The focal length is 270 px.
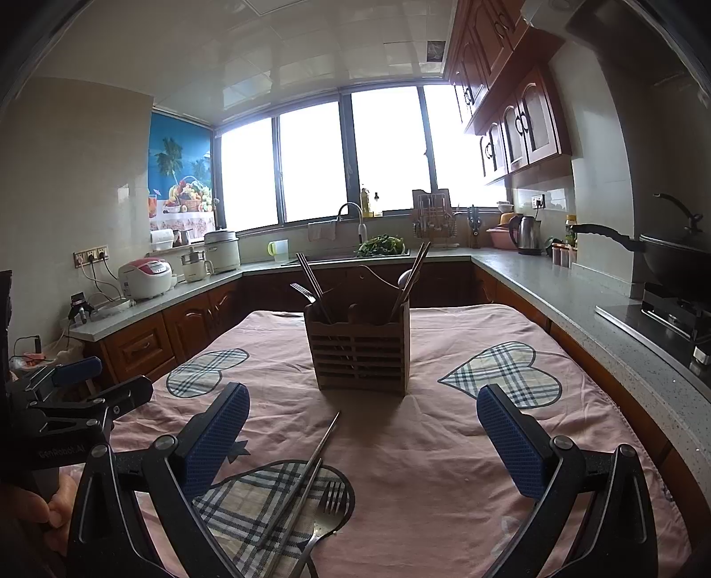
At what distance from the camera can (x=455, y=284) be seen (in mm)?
1481

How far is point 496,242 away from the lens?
1711mm

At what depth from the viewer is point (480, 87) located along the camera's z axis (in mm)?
1061

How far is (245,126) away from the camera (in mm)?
2128

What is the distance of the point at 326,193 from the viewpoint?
87.93 inches

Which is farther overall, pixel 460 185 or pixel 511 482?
pixel 460 185

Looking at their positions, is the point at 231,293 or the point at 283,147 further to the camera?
the point at 283,147

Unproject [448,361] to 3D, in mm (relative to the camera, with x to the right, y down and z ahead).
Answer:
(158, 103, 474)

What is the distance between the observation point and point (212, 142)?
6.974 ft

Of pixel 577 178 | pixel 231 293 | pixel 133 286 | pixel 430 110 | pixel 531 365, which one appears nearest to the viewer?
pixel 531 365

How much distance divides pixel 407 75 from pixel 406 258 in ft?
5.59

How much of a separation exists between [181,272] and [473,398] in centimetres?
186.5

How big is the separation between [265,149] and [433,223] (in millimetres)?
1729

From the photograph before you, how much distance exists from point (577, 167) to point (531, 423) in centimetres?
110.0

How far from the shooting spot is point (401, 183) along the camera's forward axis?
2095 millimetres

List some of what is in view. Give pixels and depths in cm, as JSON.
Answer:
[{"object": "metal fork", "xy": [325, 516], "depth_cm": 20.4}, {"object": "slatted wooden utensil holder", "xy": [361, 351], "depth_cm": 39.5}]

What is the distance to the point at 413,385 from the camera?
0.42m

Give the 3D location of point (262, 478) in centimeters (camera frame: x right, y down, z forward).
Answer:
(-11.2, 19.6, 25.0)
